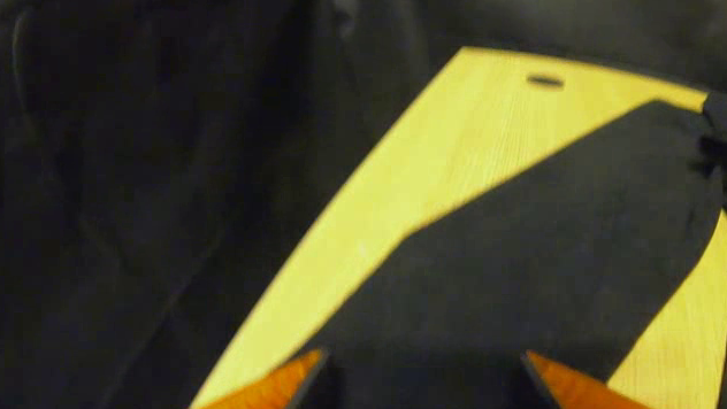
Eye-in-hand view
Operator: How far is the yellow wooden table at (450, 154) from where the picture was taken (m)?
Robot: About 0.268 m from the camera.
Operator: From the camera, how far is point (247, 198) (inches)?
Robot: Estimated at 21.3 in.
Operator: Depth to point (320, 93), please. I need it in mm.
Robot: It's about 717 mm away.
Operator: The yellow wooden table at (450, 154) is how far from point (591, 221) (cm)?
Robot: roughly 12.0 cm
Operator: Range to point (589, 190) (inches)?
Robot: Point (589, 190) sits about 8.5 in away.
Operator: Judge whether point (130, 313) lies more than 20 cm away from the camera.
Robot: Yes.
